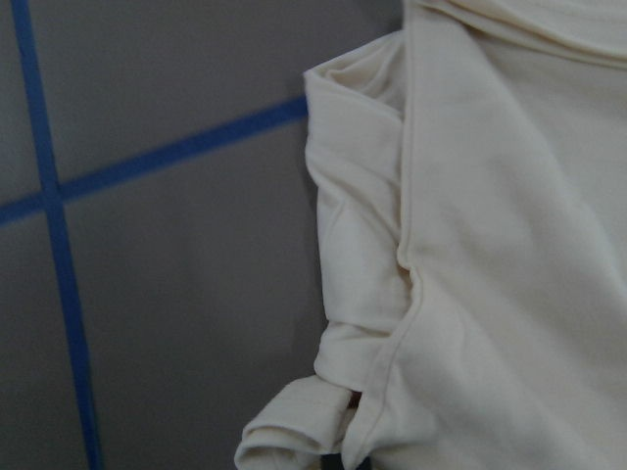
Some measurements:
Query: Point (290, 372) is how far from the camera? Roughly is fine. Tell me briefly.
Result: Judging by eye, point (290, 372) is 20 cm from the camera.
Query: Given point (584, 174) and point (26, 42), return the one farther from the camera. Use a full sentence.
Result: Of point (584, 174) and point (26, 42), the one with the larger depth is point (26, 42).
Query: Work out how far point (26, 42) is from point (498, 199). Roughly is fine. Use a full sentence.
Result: A straight line from point (26, 42) to point (498, 199) would be 25 cm long.
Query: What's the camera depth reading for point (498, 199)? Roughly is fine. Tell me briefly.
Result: The picture puts point (498, 199) at a depth of 18 cm.
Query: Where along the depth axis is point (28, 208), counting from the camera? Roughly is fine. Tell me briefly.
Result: Point (28, 208) has a depth from the camera of 23 cm.
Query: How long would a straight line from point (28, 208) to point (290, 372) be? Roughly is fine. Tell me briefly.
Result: The 3D distance between point (28, 208) and point (290, 372) comes to 16 cm.
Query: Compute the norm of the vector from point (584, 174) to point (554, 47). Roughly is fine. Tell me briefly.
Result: The 3D distance between point (584, 174) and point (554, 47) comes to 5 cm.
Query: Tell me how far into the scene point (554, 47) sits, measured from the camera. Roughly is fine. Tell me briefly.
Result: Looking through the camera, point (554, 47) is about 19 cm away.
